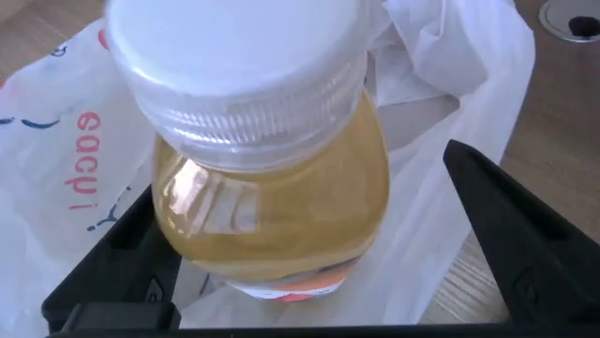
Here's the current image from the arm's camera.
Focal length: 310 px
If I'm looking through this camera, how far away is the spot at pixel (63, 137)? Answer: 4.8 inches
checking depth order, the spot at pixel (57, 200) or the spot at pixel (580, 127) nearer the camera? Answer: the spot at pixel (57, 200)
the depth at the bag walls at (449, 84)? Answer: 8.8 inches
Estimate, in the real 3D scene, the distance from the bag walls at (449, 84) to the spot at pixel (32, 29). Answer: 19.6 inches
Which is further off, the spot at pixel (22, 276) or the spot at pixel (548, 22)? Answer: the spot at pixel (548, 22)
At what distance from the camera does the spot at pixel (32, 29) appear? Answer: 15.5 inches
